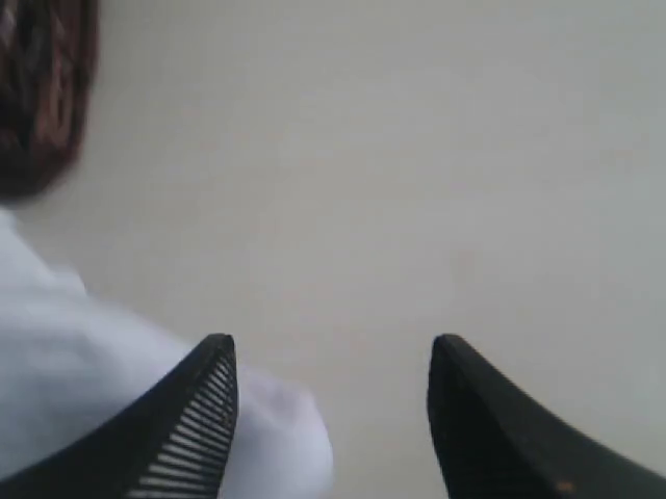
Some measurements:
Input: How far does the spot at x=300, y=145 lie from the point of view of this shot? In cm, please. Answer in JSON.
Output: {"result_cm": 24.7}
Input: Does the spot at x=176, y=143 lie farther from the camera than the spot at x=634, y=143? Answer in JSON.
Output: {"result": true}
Input: Roughly how far is the spot at x=634, y=143 from the spot at x=413, y=124 in the actual scene? In cm, please. Answer in JSON.
Output: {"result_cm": 9.4}
Input: Between the spot at x=40, y=332 and the spot at x=176, y=143, how far is it? In cm, please. Answer in JSON.
Output: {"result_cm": 10.6}
Input: What's the depth of the spot at x=644, y=32 in this frame? In cm, please. Answer in JSON.
Output: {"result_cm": 23.7}
Input: I'd like the distance from the camera to the spot at x=40, y=332. In cm, please. Answer in JSON.
Output: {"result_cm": 22.6}
